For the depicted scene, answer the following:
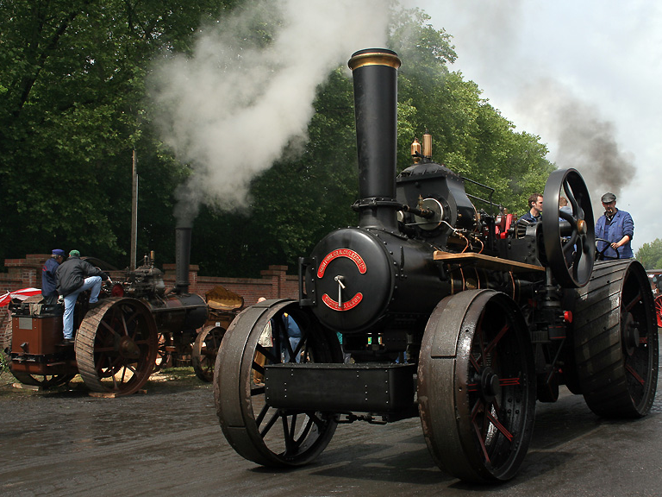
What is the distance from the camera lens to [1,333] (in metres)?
11.9

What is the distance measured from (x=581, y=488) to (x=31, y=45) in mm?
15231

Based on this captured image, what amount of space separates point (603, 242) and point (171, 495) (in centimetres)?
499

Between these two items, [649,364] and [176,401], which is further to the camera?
[176,401]

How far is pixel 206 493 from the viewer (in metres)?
3.73

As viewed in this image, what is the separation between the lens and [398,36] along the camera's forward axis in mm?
11812

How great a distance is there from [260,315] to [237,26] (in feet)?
36.9

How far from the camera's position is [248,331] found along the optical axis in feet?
13.9

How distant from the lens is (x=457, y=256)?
414 centimetres

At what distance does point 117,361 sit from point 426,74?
14.4m

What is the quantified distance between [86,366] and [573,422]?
5365 mm

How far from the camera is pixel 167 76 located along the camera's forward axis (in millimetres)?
14181

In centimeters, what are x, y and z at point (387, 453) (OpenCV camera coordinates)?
(39, 140, 478)

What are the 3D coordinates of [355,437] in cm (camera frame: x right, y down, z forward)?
(19, 148, 546)

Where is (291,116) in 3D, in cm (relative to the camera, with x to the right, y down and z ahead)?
(-62, -208, 1100)

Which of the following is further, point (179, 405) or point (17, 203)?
point (17, 203)

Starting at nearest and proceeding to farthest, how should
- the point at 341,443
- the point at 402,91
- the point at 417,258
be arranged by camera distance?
1. the point at 417,258
2. the point at 341,443
3. the point at 402,91

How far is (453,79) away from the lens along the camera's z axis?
93.5 feet

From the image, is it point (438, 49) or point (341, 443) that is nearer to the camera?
point (341, 443)

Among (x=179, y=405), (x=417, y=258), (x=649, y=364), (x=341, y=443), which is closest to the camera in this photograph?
(x=417, y=258)

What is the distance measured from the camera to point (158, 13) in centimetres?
1605

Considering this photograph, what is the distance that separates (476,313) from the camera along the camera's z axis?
147 inches

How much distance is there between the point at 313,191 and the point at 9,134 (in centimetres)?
709
